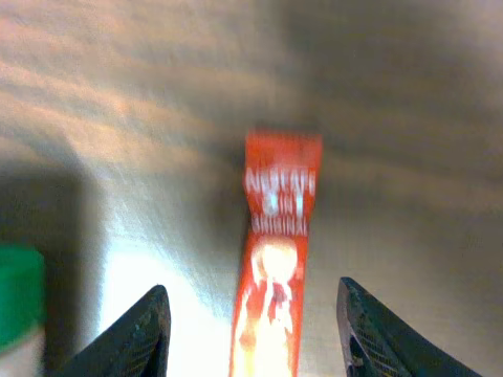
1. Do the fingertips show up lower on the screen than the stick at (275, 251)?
Yes.
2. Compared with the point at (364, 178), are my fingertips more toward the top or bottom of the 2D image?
The fingertips are nearer the bottom of the 2D image than the point at (364, 178).
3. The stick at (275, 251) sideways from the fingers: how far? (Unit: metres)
Maybe 0.012 metres right.
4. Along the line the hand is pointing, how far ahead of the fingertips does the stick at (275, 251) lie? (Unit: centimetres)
Approximately 4.4 centimetres.
